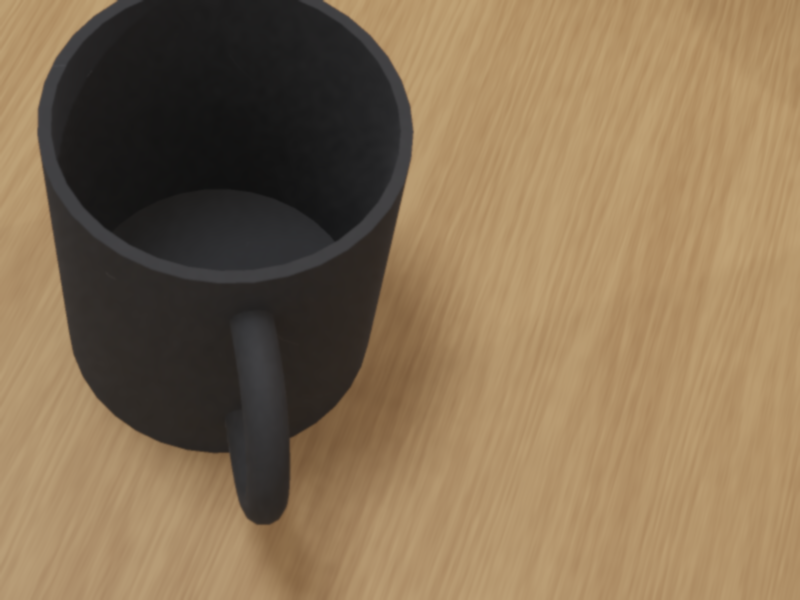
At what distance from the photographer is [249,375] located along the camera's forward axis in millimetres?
313

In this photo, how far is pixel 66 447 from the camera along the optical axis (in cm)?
38.5

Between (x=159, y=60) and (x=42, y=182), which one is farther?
(x=42, y=182)

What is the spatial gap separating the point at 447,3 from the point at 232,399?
175 mm

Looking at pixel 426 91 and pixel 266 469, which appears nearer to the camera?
pixel 266 469

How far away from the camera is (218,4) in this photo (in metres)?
0.353

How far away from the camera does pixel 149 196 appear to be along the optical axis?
415 mm

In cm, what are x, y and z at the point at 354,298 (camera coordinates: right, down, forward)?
(-1.1, 0.0, 34.4)

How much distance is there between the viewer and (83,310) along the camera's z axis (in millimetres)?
351

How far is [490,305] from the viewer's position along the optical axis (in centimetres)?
42.2

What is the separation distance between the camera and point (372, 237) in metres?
0.324

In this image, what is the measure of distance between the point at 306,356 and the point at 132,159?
0.271 ft

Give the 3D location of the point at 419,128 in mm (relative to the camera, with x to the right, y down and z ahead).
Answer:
(6, -53, 449)

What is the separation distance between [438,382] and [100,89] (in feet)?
0.405

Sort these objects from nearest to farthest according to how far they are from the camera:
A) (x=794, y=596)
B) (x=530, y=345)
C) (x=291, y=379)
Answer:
1. (x=291, y=379)
2. (x=794, y=596)
3. (x=530, y=345)

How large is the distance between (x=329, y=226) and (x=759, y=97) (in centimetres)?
15.3

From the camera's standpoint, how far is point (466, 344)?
1.360ft
